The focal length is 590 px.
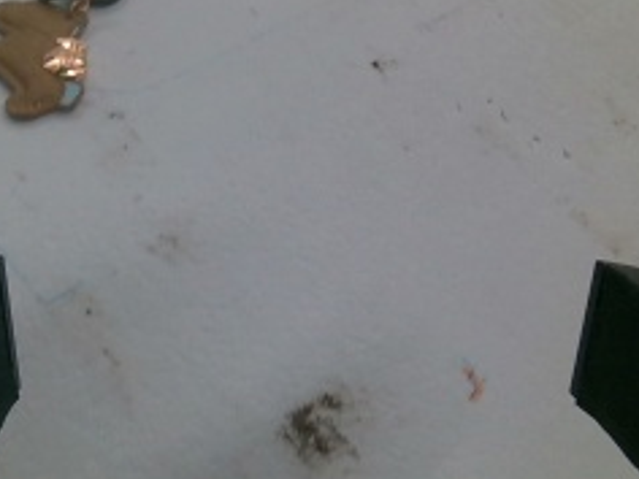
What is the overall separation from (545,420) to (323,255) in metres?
0.09

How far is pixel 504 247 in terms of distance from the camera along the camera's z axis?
0.23 metres

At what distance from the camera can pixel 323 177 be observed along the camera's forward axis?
0.728 ft

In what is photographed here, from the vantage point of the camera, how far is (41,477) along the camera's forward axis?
144 millimetres

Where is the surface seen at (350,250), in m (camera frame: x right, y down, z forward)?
(0.010, 0.004, 0.210)

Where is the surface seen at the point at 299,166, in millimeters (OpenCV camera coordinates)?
(-8, -27, 221)

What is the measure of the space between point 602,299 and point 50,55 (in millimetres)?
193

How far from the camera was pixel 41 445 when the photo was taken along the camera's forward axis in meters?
0.15

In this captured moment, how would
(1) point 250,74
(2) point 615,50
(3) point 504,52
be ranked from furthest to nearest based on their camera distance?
1. (2) point 615,50
2. (3) point 504,52
3. (1) point 250,74

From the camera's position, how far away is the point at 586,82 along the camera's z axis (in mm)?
298

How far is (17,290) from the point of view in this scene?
166 millimetres

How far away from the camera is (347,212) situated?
0.22 metres

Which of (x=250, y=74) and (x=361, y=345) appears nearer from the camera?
(x=361, y=345)

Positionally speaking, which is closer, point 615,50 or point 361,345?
point 361,345

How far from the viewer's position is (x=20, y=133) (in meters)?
0.19

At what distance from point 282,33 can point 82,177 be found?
0.11 metres

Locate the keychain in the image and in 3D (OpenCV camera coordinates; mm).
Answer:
(33, 52), at (-104, -69, 203)

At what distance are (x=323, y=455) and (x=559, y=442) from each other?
0.259 ft
